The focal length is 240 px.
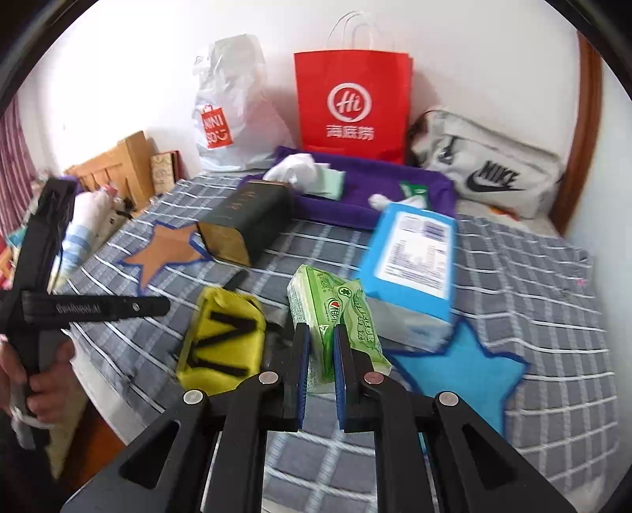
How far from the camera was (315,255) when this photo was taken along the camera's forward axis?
0.307 meters

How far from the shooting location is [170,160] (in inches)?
28.13

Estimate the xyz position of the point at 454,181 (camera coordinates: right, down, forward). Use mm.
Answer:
(247, -162, 381)

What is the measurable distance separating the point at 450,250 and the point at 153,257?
15.92 inches

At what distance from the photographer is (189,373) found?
173mm

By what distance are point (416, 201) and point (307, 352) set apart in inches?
13.36

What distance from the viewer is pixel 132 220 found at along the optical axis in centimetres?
38.9

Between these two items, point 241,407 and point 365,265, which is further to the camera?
point 365,265

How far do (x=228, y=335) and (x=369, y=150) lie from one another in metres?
0.436

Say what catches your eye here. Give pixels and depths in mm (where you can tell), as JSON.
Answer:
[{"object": "grey checked blanket", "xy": [553, 300]}, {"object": "green tissue pack", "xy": [336, 316], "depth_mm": 118}]

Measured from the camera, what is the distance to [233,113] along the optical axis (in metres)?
0.392

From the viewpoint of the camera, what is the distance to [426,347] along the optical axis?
20.5cm

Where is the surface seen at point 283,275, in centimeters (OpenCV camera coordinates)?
(-4.5, 0.8, 28.4)

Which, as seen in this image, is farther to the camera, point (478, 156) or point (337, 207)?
point (478, 156)

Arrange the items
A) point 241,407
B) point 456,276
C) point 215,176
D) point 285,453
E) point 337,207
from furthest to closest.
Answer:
point 215,176 → point 337,207 → point 456,276 → point 285,453 → point 241,407

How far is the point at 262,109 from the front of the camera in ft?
1.376

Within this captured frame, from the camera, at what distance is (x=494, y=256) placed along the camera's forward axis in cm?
29.2

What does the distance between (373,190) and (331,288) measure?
34.8cm
